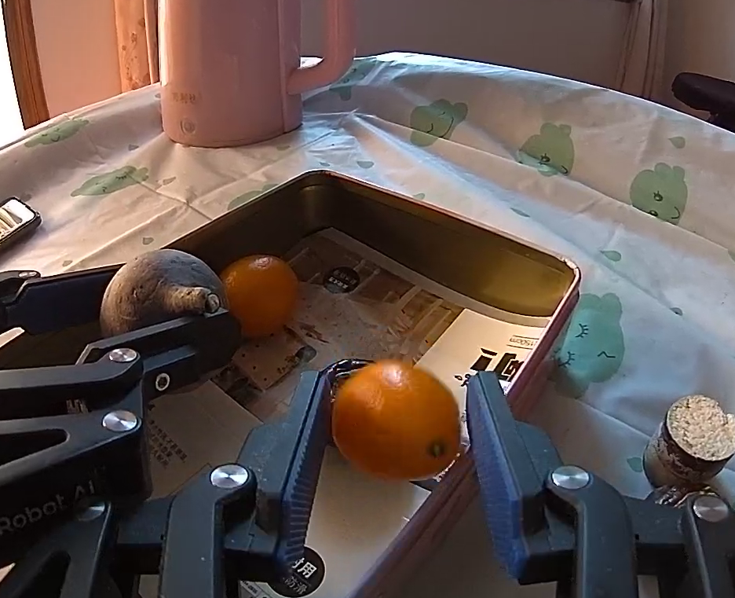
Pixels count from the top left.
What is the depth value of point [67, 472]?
Depth: 7 cm.
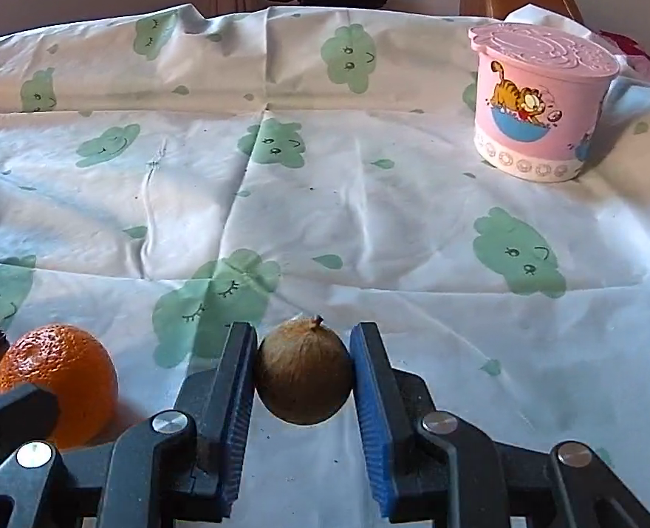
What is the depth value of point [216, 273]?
Depth: 20 cm.
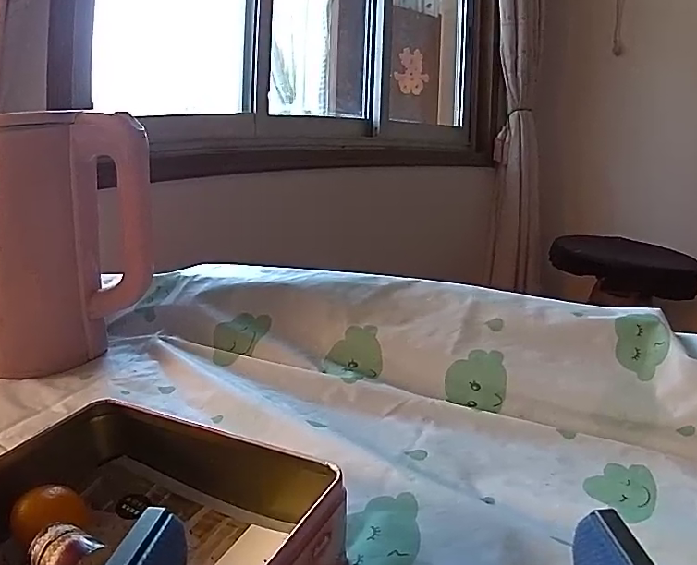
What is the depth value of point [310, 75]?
Depth: 170 cm.
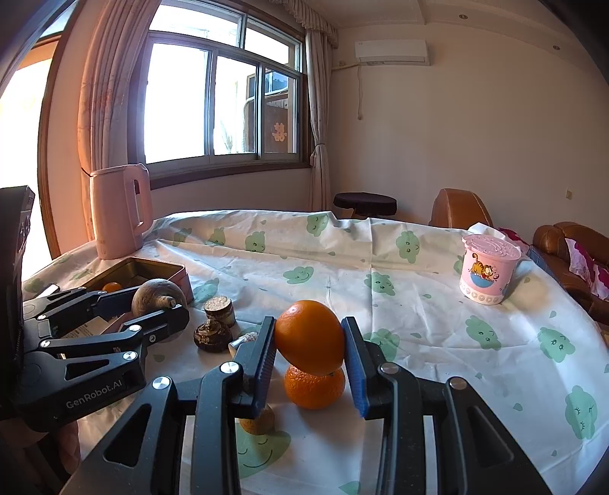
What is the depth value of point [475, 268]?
Depth: 28 cm.
